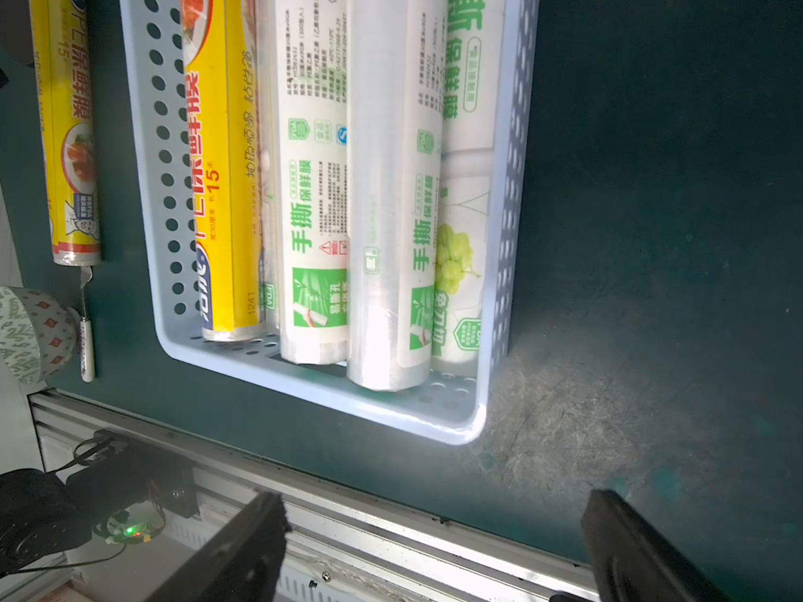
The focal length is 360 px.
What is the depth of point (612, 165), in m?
0.204
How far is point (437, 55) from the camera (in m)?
0.166
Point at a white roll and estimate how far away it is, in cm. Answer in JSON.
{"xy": [397, 30], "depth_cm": 15.6}
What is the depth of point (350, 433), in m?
0.317
